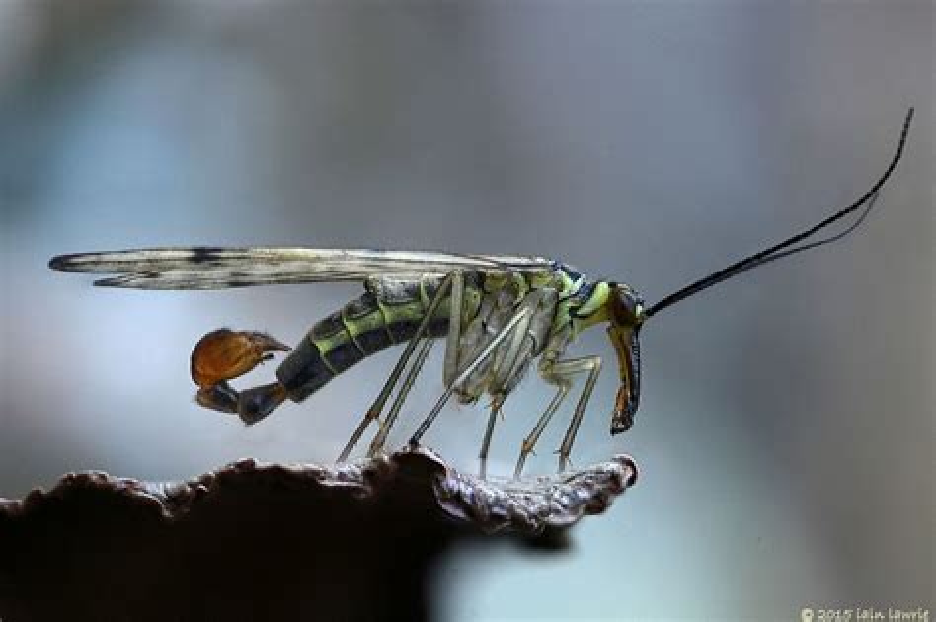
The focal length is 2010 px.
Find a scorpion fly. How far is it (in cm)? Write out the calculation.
Location: (429, 311)
Edges: (50, 263), (867, 210)
Size in the image = sqrt((867 - 50)**2 + (263 - 210)**2) = 819 px
Actual size ~ 2.2 cm
Depth = focal length * actual size / size in the image = 2010 * 2.2 / 819 = 5.4 cm
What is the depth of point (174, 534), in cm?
3.6
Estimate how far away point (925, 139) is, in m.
0.073
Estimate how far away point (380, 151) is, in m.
0.076
